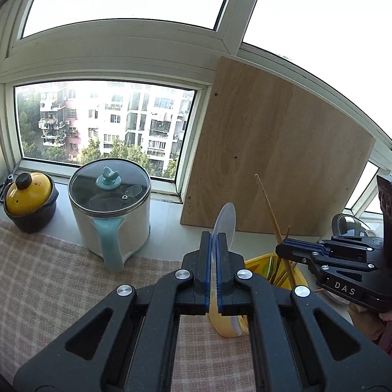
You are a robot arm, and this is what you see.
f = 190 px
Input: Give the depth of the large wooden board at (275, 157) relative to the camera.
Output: 403 mm
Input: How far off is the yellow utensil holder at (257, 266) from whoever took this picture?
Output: 296 mm
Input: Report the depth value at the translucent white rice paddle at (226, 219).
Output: 153 mm
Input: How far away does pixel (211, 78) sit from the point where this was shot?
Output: 332 mm
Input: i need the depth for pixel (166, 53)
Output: 294 mm
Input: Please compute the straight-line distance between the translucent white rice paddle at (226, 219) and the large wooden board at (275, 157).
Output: 317 mm
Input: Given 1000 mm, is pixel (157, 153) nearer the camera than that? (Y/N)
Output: Y
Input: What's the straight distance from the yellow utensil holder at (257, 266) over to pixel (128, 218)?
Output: 235 mm
